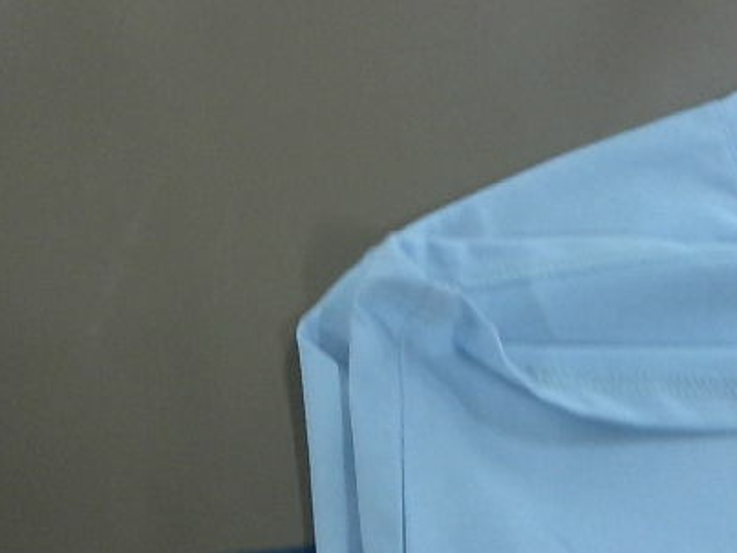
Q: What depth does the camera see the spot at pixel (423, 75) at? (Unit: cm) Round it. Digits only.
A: 32
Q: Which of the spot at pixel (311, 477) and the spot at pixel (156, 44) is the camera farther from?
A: spot at pixel (156, 44)
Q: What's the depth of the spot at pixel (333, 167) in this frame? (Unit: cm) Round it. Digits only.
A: 30
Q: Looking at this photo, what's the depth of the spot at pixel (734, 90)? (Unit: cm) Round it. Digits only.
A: 32
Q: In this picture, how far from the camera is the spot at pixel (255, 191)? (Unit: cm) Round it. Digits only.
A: 30
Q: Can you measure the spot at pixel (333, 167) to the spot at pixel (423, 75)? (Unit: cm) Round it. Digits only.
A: 5
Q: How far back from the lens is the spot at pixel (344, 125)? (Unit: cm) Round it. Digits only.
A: 31
